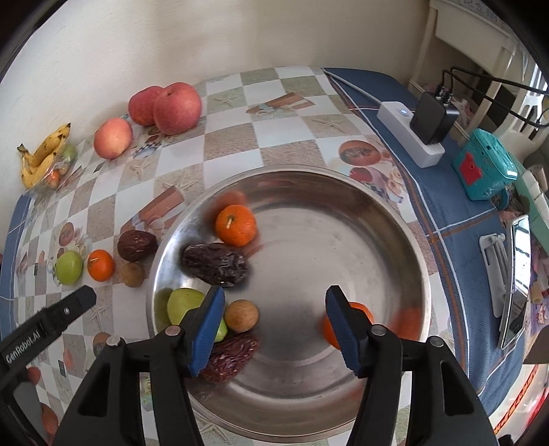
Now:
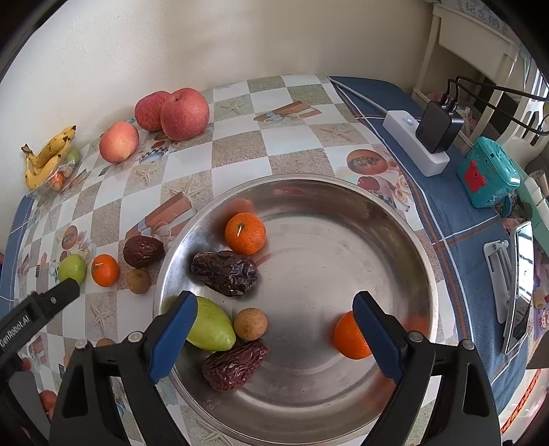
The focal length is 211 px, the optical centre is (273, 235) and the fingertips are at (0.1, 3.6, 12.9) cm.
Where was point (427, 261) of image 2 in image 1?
[420, 253]
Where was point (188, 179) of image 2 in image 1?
[180, 173]
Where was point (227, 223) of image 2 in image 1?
[218, 215]
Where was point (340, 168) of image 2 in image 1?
[332, 159]
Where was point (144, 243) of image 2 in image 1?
[138, 237]
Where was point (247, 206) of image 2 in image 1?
[238, 198]
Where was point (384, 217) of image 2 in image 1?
[376, 208]
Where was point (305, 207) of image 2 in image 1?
[296, 199]
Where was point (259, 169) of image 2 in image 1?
[250, 162]
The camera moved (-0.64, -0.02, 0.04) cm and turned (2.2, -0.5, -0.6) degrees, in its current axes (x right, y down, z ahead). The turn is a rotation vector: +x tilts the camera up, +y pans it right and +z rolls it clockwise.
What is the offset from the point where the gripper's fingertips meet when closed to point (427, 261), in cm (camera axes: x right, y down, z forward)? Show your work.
Match in image 1: (420, 253)
Lens distortion: too large to triangulate
Estimated depth ≈ 13.9 cm
Right of the camera ≈ 12.7 cm
Down from the camera ≈ 2.2 cm
From the fingertips = (right, down, depth) - fingertips = (12.7, 2.2, 13.9) - (0.1, 3.6, 12.9) = (12.6, -1.4, 1.0) cm
If I closed now, would that point be between the fingertips? no
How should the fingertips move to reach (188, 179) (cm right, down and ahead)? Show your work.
Match in image 1: (180, 173)
Lens distortion: too large to triangulate
Estimated depth ≈ 21.9 cm
Right of the camera ≈ -9.7 cm
Down from the camera ≈ -6.3 cm
From the fingertips = (right, down, depth) - fingertips = (-9.7, -6.3, 21.9) - (0.1, 3.6, 12.9) = (-9.8, -9.9, 9.0) cm
If I closed now, would that point be between the fingertips? no
